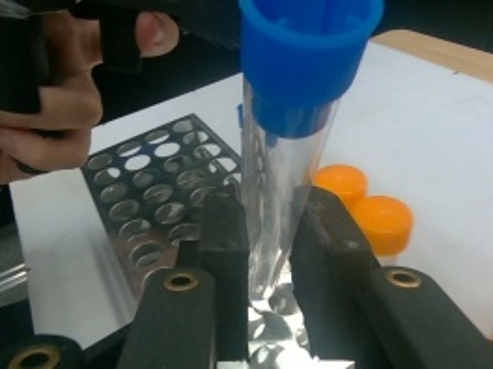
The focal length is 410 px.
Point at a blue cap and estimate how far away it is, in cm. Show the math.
Position in the image: (309, 69)
Edges: (243, 68), (355, 68)
Span in the image = 355 − 243 = 112 px
Physical span ≈ 1.4 cm
Distance from the camera = focal length × physical span / span in the image = 410 × 1.4 / 112 = 5.1 cm
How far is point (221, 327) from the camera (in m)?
0.08
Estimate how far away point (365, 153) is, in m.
0.38
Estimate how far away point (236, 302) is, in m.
0.08
